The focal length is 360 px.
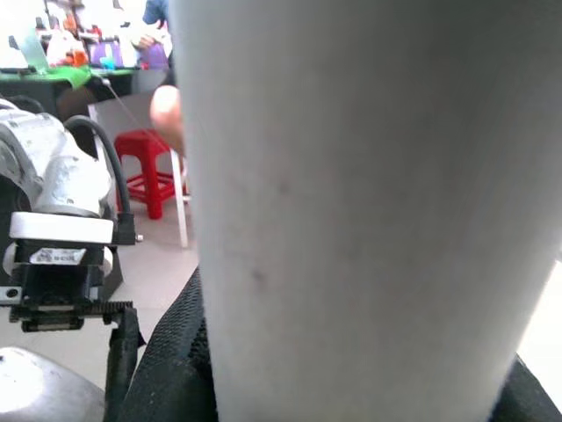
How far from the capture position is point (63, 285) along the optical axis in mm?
230

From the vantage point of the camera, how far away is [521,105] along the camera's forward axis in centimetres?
4.4

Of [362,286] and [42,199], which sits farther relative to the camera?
[42,199]

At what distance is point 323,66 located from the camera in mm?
43

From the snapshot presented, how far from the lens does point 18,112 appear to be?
0.931ft

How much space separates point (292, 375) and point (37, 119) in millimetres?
311

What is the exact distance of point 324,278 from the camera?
0.167ft

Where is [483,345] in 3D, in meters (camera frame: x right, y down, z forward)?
(0.032, 0.022, 0.056)

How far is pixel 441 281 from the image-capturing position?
50 mm

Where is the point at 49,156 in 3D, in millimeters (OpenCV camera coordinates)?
(-174, -38, 266)

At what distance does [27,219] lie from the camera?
0.221 m

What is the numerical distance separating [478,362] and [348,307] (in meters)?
0.025

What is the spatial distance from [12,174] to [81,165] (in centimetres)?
4.5

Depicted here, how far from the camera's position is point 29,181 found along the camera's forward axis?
25.4 centimetres

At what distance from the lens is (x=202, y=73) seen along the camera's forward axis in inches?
1.95

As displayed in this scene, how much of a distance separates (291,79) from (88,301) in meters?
0.242

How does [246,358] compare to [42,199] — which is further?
[42,199]

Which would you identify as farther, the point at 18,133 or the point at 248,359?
the point at 18,133

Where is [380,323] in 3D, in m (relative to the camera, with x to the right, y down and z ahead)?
(0.015, 0.017, 0.053)
